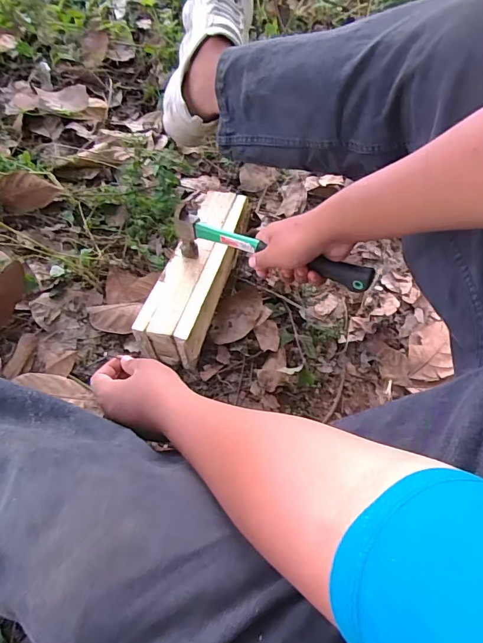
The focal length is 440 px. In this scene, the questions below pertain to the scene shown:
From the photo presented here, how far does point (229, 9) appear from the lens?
665mm

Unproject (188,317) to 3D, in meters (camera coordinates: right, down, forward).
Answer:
(-0.068, -0.006, 0.570)

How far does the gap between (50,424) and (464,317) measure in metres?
0.408

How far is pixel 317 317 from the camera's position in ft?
2.217

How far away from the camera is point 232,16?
66.7cm

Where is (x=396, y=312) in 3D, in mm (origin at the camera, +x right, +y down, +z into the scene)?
(241, -14, 688)

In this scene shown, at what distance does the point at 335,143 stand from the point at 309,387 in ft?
1.069

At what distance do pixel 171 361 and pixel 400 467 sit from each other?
0.437 m

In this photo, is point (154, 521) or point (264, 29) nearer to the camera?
point (154, 521)

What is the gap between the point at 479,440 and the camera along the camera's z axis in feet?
0.947

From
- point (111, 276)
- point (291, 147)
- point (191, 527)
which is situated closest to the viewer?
point (191, 527)

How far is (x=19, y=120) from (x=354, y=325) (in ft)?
2.338

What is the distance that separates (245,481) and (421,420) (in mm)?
156

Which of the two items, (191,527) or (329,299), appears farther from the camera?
(329,299)

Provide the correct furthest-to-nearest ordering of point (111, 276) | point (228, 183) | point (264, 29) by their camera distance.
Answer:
point (264, 29), point (228, 183), point (111, 276)

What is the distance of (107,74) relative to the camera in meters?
0.951

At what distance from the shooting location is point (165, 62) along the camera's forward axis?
98.4cm

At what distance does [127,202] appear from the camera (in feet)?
2.454

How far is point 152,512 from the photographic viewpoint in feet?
0.966

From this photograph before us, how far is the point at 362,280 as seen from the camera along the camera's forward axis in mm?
478

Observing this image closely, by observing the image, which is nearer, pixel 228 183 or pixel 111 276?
pixel 111 276

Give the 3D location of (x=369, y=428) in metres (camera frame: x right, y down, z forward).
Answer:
(0.104, 0.088, 0.362)

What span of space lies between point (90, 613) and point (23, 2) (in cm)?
136.2
